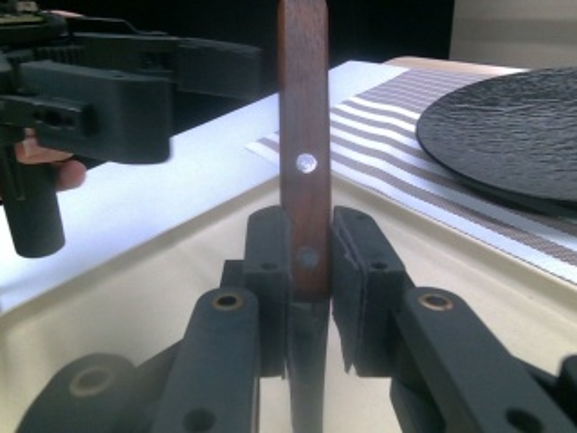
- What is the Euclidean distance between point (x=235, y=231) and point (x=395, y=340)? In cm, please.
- The distance of point (x=235, y=231) from point (x=395, y=340) is about 21.4 cm.
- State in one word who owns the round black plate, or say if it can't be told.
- Unknown
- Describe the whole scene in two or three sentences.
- A dark gripper is in the foreground, with an upright object that has a brown wooden handle with metal rivets between its fingers. Below is a cream-coloured surface with a raised edge, and a black textured plate sits on a striped mat to the right. Another dark gripper is at the left, with a person's fingers visible near it.
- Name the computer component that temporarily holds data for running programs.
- RAM (random-access memory)
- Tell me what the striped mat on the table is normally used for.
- It is normally placed under dishes to protect the table during a meal.
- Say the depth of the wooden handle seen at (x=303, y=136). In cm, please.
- Along the camera's viewing axis, the wooden handle seen at (x=303, y=136) is 9.3 cm out.
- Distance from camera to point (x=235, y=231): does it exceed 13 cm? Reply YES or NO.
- YES
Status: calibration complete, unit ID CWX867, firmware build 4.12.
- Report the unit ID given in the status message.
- The unit ID is CWX867.
